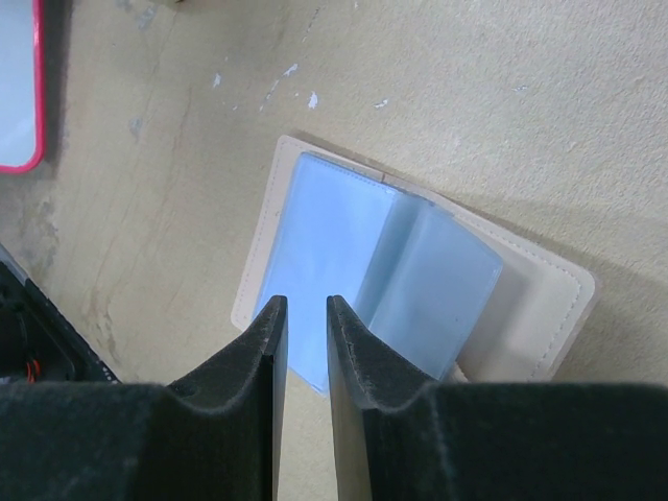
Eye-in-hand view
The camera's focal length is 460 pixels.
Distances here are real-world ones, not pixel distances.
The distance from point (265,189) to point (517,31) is 5 inches.
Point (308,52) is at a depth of 8 inches.
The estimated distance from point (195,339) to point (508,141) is 8 inches.
